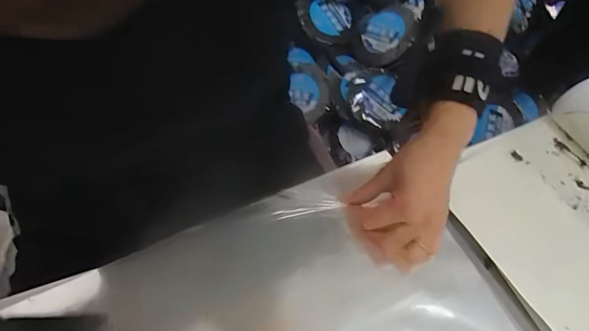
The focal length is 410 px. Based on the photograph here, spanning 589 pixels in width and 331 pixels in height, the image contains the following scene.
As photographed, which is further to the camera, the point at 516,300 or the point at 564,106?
the point at 564,106

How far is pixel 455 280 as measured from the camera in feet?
1.30

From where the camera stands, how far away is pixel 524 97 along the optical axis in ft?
3.70

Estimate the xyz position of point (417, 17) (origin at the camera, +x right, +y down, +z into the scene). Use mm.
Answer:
(379, -451, 1213)

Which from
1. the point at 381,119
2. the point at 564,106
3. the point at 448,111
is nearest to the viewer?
the point at 448,111

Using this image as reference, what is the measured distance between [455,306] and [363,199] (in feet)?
0.45

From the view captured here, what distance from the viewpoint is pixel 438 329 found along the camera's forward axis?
380 mm

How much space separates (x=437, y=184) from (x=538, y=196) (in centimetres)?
16.3

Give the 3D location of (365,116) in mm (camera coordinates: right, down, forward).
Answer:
(204, -138, 1133)

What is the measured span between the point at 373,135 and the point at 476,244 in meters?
0.73

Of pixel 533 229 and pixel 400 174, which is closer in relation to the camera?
pixel 400 174

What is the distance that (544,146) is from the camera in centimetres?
47.9

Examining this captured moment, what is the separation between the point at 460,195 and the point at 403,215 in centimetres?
13.9

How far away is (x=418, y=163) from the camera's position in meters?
0.38

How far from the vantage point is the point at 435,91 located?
1119 millimetres

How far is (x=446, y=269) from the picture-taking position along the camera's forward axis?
401 millimetres

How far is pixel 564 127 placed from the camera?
1.589ft

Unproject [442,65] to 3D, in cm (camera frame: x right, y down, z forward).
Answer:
(42.5, -28.4, 113.2)

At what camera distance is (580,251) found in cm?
41.1

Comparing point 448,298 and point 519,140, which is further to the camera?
point 519,140

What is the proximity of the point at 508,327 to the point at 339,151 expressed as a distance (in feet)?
2.75

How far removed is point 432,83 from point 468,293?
85.2cm

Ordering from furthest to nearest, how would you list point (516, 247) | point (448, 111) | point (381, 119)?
point (381, 119), point (516, 247), point (448, 111)
